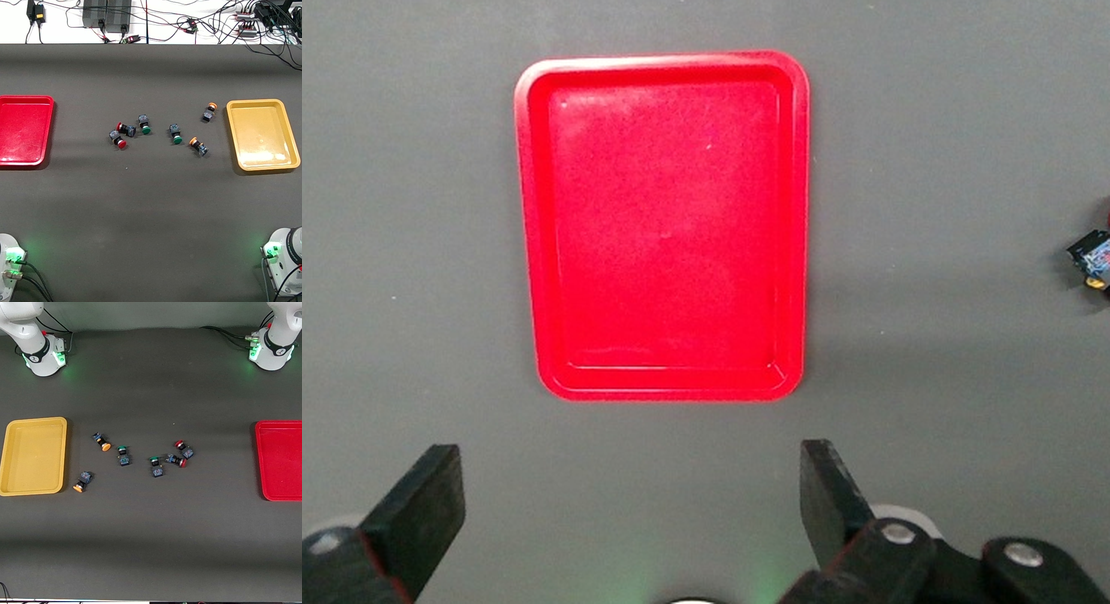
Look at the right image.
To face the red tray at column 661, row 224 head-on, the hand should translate 1mm to the right and 63mm up.
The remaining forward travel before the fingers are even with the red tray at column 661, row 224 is 410mm.
